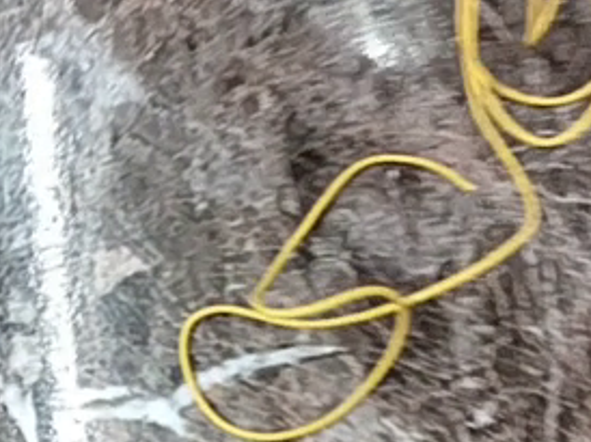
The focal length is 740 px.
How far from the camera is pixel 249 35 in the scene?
205mm

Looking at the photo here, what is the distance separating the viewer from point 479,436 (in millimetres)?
173

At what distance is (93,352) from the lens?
0.19m

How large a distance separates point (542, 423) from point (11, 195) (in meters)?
0.15

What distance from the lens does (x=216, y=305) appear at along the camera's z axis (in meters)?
0.19

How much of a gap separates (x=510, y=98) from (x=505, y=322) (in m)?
0.06

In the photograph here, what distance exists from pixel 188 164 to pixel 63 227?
0.126ft

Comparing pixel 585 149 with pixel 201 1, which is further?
pixel 201 1

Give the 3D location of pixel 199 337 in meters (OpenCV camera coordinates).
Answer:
(-0.024, 0.029, 0.185)

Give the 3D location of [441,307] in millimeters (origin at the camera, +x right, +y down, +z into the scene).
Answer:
(37, 21, 182)

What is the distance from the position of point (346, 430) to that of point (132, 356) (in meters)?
0.06

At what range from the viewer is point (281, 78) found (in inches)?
7.92

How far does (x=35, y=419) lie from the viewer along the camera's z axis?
0.598 feet

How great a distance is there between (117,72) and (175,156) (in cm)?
3.2

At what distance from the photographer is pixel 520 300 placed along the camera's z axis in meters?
0.18

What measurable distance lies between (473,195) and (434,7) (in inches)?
2.17

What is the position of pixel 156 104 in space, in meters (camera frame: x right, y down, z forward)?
(-0.038, -0.033, 0.202)

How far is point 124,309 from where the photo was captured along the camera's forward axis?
18.8 centimetres

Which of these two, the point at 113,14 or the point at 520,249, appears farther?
the point at 113,14

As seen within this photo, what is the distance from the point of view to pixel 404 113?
19.6 centimetres
